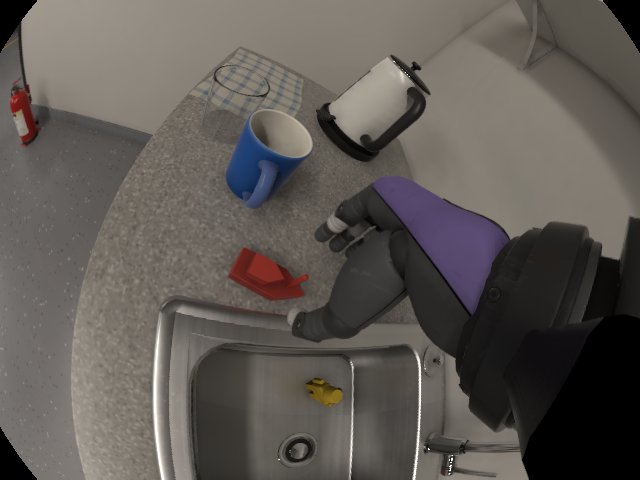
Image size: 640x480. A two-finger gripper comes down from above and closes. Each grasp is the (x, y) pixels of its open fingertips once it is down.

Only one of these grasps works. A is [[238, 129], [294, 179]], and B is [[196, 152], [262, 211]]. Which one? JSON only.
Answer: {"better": "A", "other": "misses"}

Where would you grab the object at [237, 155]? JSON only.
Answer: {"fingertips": [[236, 130], [293, 180]]}

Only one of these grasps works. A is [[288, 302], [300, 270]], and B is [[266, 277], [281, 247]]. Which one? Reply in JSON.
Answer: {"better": "A", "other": "slips"}

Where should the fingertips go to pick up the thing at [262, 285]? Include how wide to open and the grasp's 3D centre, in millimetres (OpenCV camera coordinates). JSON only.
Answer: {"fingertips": [[238, 290], [304, 271]], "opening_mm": 79, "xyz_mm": [-47, 41, 222]}

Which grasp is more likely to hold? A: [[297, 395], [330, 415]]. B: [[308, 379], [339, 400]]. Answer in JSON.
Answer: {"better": "B", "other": "misses"}

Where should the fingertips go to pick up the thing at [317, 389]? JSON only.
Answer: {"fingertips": [[318, 406], [328, 375]]}

